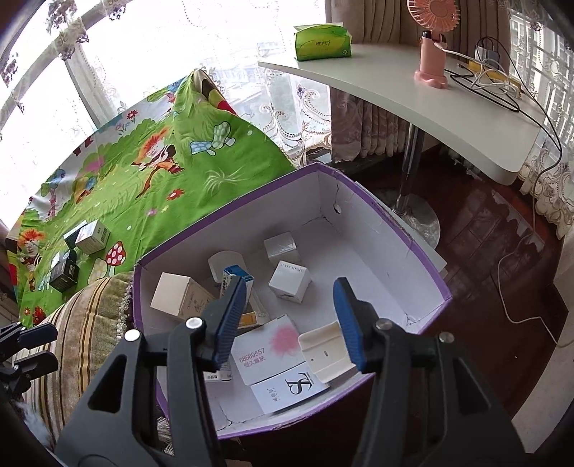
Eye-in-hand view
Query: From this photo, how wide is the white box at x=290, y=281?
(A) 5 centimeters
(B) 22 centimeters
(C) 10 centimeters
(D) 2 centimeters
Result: (A)
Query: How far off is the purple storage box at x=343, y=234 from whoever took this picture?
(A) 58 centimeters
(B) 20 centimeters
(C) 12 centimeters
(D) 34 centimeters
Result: (D)
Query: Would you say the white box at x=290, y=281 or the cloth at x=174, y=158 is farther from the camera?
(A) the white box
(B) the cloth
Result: (B)
